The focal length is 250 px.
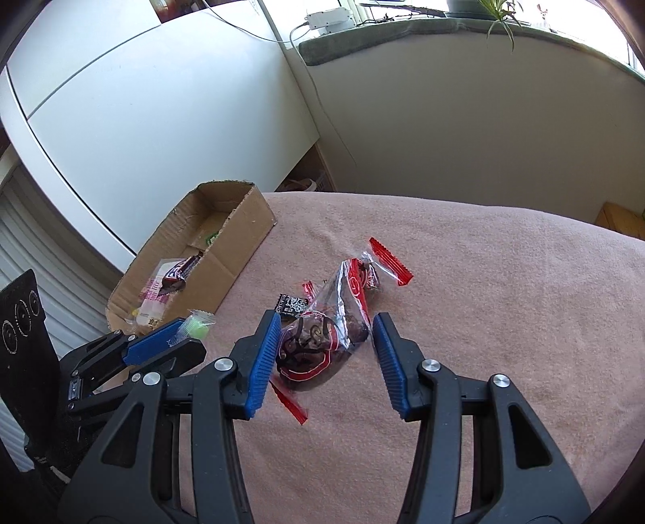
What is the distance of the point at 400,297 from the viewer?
20.1 cm

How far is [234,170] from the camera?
506 mm

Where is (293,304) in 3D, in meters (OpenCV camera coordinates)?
(-0.028, 0.046, 0.226)

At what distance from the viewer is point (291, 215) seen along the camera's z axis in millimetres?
315

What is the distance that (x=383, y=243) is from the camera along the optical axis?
242mm

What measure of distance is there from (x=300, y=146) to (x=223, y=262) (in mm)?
533

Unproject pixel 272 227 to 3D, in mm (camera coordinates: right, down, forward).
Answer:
(-67, -35, 322)

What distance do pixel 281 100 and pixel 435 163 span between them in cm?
45.0

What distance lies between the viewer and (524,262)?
0.556 ft

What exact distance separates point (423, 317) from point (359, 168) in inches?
25.41

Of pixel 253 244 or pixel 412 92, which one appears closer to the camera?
pixel 253 244

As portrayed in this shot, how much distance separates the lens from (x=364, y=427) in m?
0.146

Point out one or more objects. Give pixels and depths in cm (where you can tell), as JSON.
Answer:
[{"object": "red-trimmed clear snack packet", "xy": [323, 343]}, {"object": "small black wrapper", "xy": [292, 303], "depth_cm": 22.6}]

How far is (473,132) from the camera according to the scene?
1.552ft

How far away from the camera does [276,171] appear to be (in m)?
0.618

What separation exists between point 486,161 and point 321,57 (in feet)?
1.667

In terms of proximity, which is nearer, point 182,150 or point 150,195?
point 150,195

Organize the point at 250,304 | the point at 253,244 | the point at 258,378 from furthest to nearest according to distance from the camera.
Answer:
1. the point at 253,244
2. the point at 250,304
3. the point at 258,378
